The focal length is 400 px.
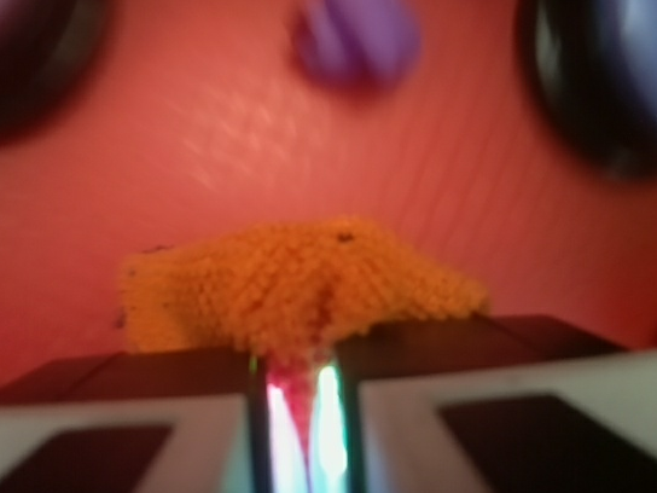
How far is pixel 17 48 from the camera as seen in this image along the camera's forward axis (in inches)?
3.29

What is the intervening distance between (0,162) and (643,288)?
0.201m

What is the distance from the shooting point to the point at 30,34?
85 mm

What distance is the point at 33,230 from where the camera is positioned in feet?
0.329

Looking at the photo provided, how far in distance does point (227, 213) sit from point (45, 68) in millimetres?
61

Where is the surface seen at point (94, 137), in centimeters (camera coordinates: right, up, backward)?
(-6.3, 3.0, -10.2)

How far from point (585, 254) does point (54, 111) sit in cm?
16.3

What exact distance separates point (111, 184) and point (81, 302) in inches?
1.32

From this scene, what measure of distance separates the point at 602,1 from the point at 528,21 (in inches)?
0.99

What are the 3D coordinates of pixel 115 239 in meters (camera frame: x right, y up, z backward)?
(-0.058, 0.002, -0.104)

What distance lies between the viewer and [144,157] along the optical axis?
0.104 metres

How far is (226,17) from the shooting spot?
106 millimetres

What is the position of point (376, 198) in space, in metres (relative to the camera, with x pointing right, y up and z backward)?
(0.014, 0.014, -0.115)

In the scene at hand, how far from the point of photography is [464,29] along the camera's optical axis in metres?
0.117

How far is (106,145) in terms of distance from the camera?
0.102 meters

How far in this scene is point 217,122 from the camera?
0.351 ft

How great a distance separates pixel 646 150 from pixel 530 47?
47 millimetres

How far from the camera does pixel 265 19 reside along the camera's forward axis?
0.108 metres
